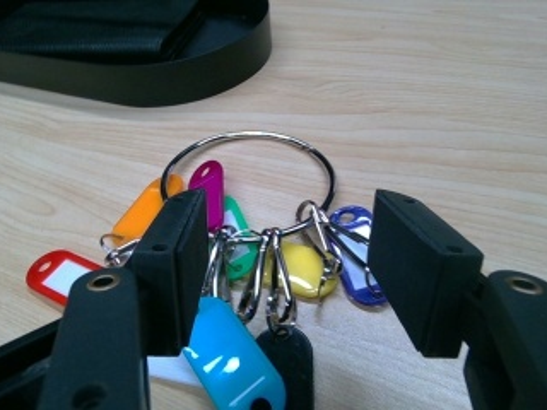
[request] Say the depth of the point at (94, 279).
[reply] The depth is 0.069 meters.
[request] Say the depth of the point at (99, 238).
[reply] The depth is 0.174 meters.
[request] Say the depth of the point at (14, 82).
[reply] The depth is 0.283 meters.
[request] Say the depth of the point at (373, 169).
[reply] The depth is 0.193 meters.
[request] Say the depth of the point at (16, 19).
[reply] The depth is 0.337 meters.
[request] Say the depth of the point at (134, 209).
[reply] The depth is 0.178 meters.
